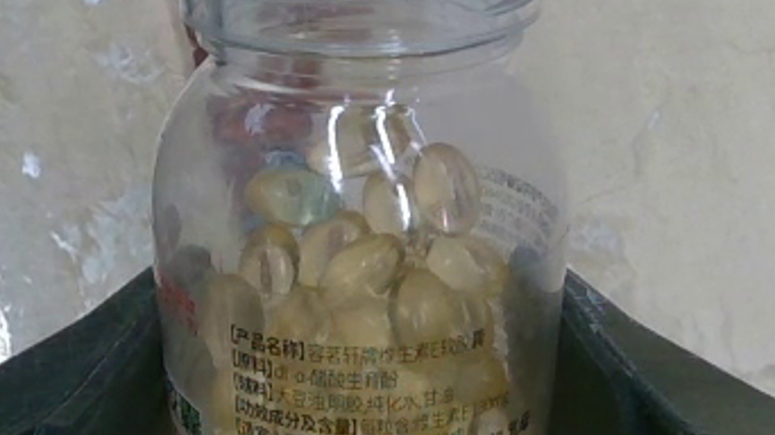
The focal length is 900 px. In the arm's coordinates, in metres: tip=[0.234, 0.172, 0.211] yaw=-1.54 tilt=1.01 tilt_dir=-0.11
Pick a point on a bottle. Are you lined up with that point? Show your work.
Bottle: pixel (361, 182)
Spot straight below the gripper: (363, 268)
Gap right in the image ≈ -0.013 m
Gap up in the image ≈ 0.008 m
Image right, in the arm's axes = (cos(yaw), sin(yaw)) = (cos(-1.54), sin(-1.54)) = (0.031, -1.000)
Image up, in the arm's axes = (-sin(yaw), cos(yaw)) = (1.000, 0.031)
Move = gap right · image right + gap up · image up = -0.013 · (0.031, -1.000) + 0.008 · (1.000, 0.031) = (0.008, 0.013) m
New position = tip + move = (0.234, 0.172) + (0.008, 0.013) = (0.242, 0.185) m
Length of the move = √(0.008² + 0.013²) = 0.015 m
Lined up (within 0.02 m)? 0.015 < 0.02, so yes
